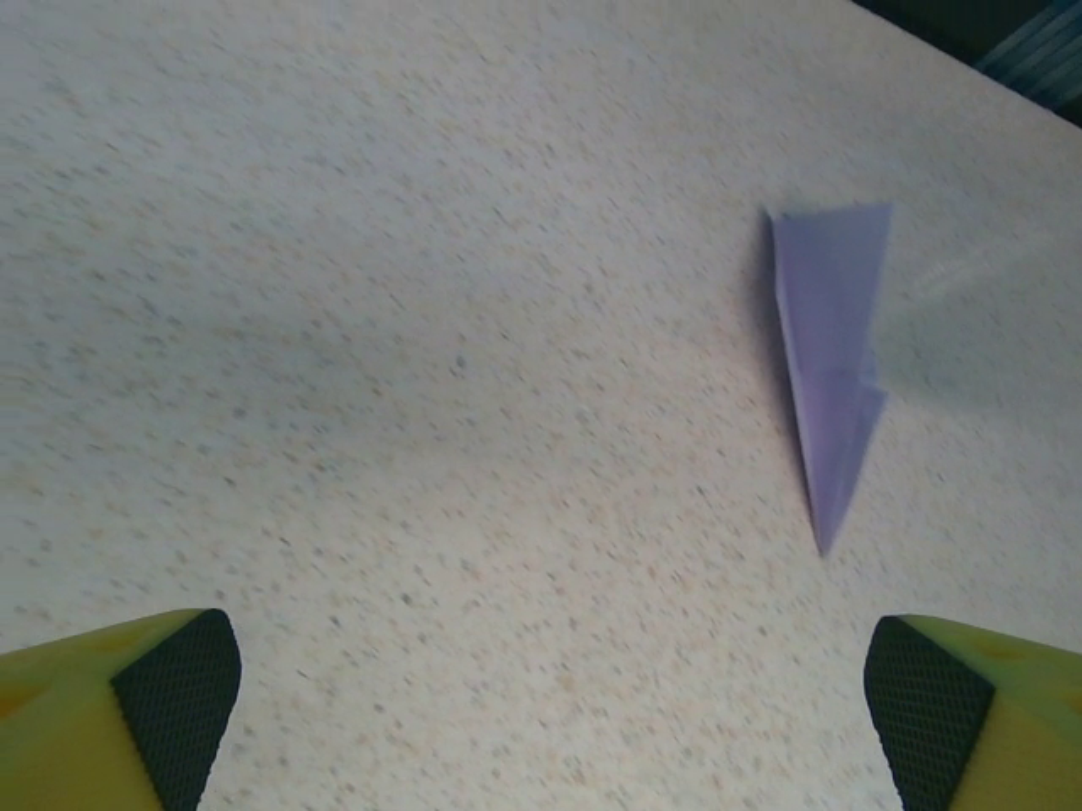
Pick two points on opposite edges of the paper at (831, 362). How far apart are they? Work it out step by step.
True size ~ 18.7 cm
Edge pixels: (831, 212), (831, 543)
Size in the image = 543 - 212 = 331 px
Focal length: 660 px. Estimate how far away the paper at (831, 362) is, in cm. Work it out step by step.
Distance from the camera = focal length * true size / size in the image = 660 * 18.7 / 331 = 37.3 cm
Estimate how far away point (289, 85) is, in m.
0.307
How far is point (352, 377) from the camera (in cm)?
27.6
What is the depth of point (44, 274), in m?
0.240
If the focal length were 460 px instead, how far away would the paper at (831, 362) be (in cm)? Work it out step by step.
Distance from the camera = focal length * true size / size in the image = 460 * 18.7 / 331 = 26.0 cm
